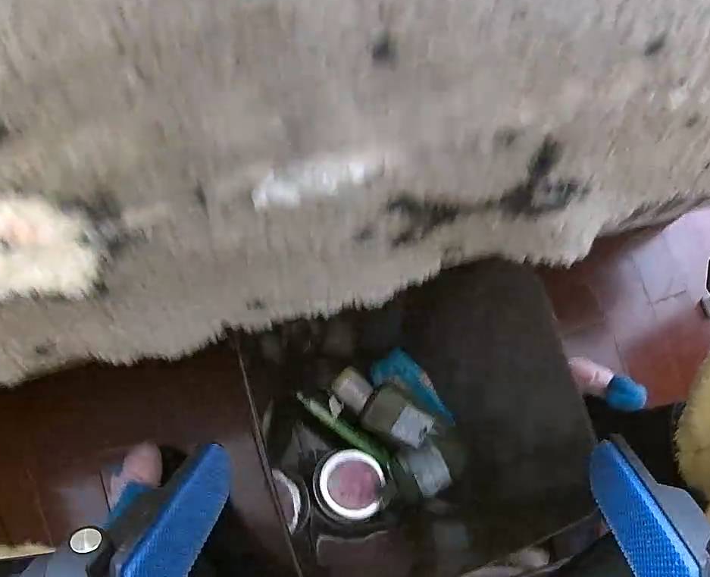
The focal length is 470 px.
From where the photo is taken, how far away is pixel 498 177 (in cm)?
16.7

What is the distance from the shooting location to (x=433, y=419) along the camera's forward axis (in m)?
0.42

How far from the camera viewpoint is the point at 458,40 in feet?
0.35

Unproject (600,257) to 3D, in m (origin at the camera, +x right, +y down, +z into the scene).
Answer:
(0.339, -0.047, 0.586)

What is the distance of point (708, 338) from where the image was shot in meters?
0.57

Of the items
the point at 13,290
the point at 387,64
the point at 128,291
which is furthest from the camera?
the point at 128,291

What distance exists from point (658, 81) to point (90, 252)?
0.669 feet

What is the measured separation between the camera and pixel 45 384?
0.45 m

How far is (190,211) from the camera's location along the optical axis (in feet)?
0.44

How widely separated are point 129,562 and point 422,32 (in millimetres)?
128

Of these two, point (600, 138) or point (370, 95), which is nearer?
point (370, 95)

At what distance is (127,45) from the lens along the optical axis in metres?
0.08

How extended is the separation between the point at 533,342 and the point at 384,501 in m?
0.21

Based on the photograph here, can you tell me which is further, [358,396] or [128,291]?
[358,396]

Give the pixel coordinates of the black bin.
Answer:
(504,371)

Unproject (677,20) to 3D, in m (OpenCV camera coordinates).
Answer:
(0.101, -0.091, 0.107)

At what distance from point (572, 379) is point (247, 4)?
26.2 cm

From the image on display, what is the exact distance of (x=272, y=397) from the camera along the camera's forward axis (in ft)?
1.39
